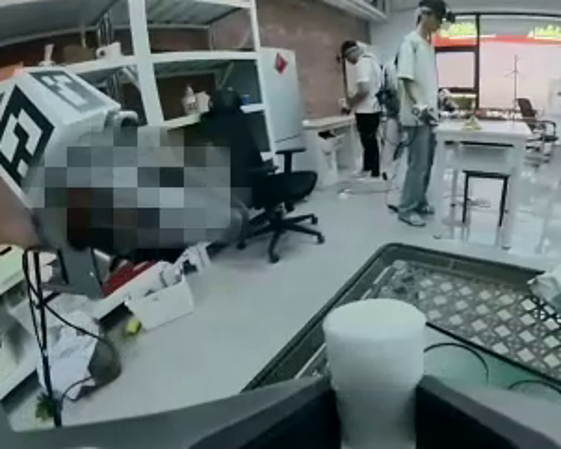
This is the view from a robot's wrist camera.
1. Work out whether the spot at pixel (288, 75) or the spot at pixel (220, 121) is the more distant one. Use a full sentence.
Ranking the spot at pixel (288, 75) and the spot at pixel (220, 121) by depth, the farther comes out as the spot at pixel (288, 75).
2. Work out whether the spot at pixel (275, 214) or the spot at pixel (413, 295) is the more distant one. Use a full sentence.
Ranking the spot at pixel (275, 214) and the spot at pixel (413, 295) by depth, the farther comes out as the spot at pixel (275, 214).
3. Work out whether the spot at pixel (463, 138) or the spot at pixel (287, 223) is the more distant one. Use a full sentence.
Ranking the spot at pixel (463, 138) and the spot at pixel (287, 223) by depth, the farther comes out as the spot at pixel (287, 223).
